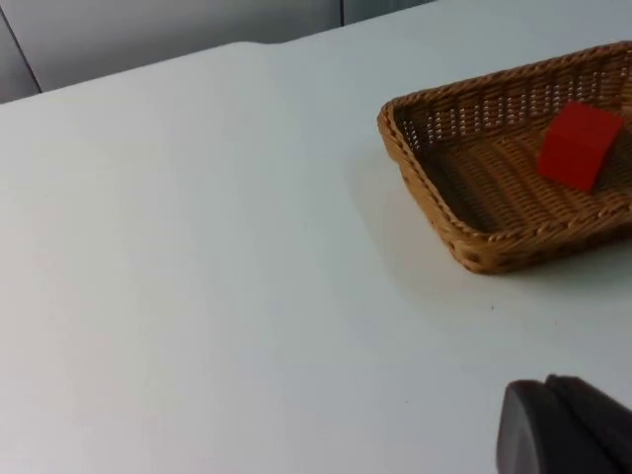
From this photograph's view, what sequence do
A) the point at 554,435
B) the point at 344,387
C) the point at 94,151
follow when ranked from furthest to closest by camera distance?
1. the point at 94,151
2. the point at 344,387
3. the point at 554,435

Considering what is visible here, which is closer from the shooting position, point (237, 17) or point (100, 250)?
point (100, 250)

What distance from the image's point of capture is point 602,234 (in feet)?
1.599

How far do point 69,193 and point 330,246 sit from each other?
0.900ft

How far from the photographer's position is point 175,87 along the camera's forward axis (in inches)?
28.28

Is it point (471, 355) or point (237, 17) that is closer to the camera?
point (471, 355)

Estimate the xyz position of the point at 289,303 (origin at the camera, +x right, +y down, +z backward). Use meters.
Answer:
(-0.024, 0.045, -0.492)

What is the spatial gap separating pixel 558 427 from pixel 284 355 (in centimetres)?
37.2

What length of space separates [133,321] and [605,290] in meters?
0.373

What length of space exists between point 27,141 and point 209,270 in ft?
0.996

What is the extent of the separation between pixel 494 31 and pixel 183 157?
0.403m

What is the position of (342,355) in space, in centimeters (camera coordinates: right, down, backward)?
(1.7, 8.1, -45.5)

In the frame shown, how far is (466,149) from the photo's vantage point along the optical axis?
0.585 m

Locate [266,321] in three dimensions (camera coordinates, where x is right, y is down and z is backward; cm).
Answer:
(-4.3, 5.9, -48.2)

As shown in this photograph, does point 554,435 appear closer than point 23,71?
Yes

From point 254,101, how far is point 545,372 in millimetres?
428

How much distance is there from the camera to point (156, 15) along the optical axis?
2.508ft

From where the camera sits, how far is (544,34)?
0.719 m

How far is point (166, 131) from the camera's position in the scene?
66.1 centimetres

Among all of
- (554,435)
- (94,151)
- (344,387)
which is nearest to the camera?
(554,435)

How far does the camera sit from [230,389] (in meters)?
0.445

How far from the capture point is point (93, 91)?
728 millimetres

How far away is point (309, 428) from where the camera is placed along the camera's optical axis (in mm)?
419
